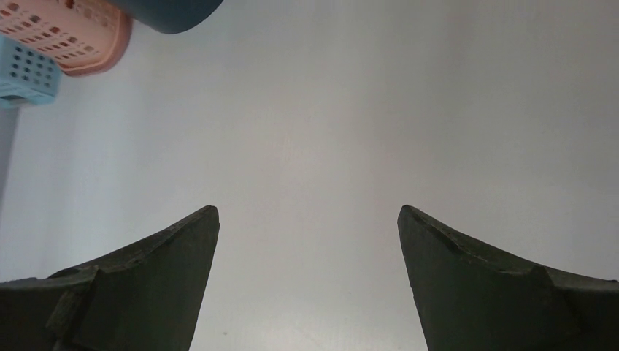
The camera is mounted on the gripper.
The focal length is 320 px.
<question>Camera-to-spot at pixel [453, 138] range? Report lengths in millimeters.</question>
<answer>262 millimeters</answer>
<question>How far is the spot at pixel [20, 46] from where the picture was taken? Report lengths in millimeters.</question>
<answer>535 millimeters</answer>
<question>Depth of the spot at pixel [185, 63] from the viewer? Report lengths in millimeters.</question>
<answer>429 millimeters</answer>
